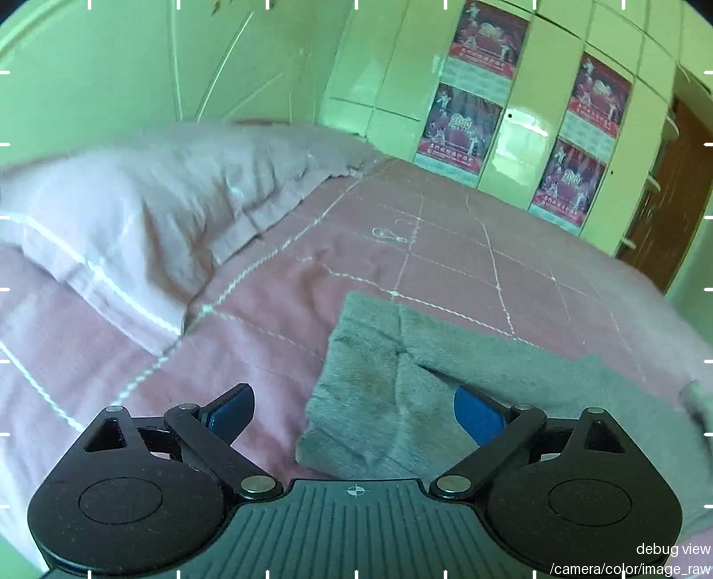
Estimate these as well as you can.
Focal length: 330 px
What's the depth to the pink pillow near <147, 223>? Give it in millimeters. 241 millimetres.
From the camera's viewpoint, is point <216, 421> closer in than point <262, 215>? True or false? True.
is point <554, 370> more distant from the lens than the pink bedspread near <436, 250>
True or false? False.
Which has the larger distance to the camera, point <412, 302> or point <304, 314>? Point <412, 302>.
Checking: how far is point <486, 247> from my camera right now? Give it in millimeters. 598 millimetres.
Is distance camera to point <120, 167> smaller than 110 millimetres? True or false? False.
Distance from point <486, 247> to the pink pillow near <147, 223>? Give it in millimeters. 559 millimetres.
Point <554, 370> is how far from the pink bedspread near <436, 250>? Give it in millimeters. 286 millimetres.
